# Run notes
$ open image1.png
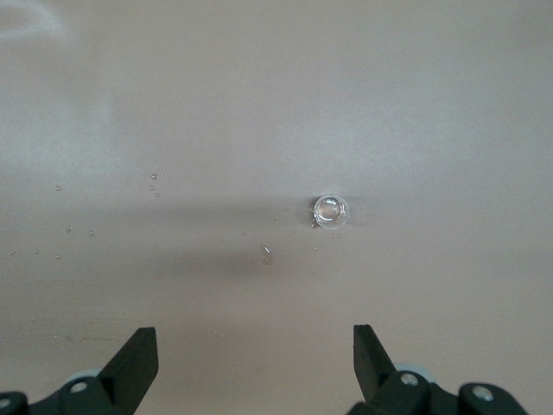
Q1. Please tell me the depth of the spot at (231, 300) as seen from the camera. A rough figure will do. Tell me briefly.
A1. Looks like 22 in.

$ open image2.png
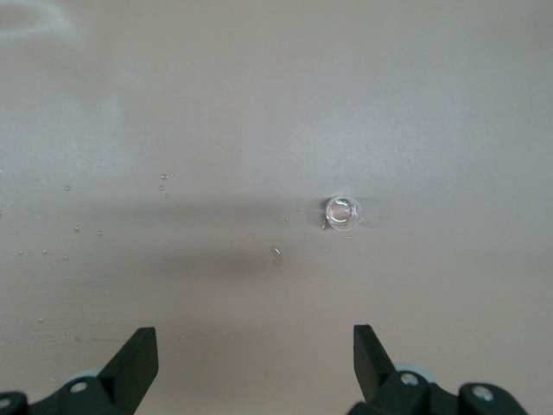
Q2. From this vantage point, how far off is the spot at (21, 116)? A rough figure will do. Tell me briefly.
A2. Estimated at 22 in.

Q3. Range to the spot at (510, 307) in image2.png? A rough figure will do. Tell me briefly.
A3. About 21 in.

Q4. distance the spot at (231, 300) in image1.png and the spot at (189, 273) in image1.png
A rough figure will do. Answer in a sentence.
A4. I get 3 in.

